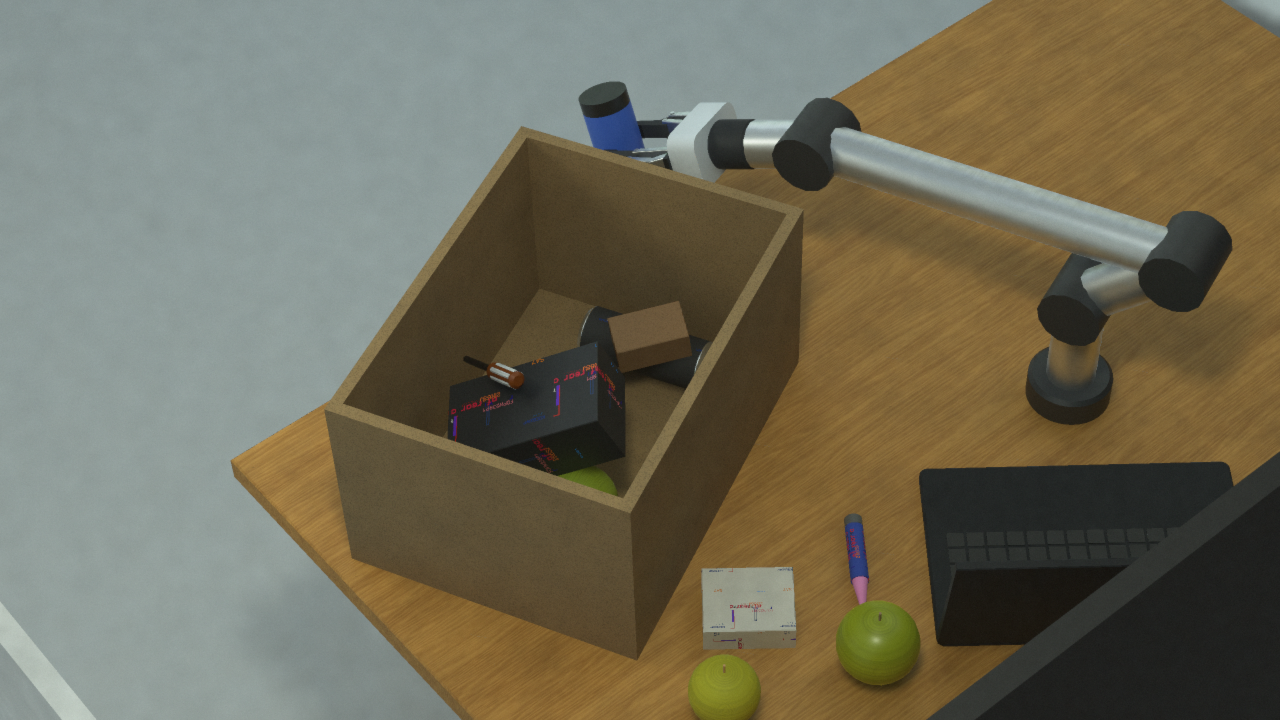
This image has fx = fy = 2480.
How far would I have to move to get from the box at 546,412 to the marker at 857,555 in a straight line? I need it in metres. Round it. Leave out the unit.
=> 0.3
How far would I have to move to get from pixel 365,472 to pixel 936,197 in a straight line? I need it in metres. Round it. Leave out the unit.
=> 0.6
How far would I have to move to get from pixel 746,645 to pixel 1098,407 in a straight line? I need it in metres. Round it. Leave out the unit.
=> 0.4
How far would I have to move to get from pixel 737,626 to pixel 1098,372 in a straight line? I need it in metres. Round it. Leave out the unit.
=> 0.5
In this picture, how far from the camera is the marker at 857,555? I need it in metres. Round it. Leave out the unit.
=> 2.3
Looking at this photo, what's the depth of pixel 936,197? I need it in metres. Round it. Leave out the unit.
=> 2.4
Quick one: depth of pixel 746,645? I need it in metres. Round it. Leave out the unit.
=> 2.3
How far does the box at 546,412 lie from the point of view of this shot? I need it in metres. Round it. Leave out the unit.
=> 2.3
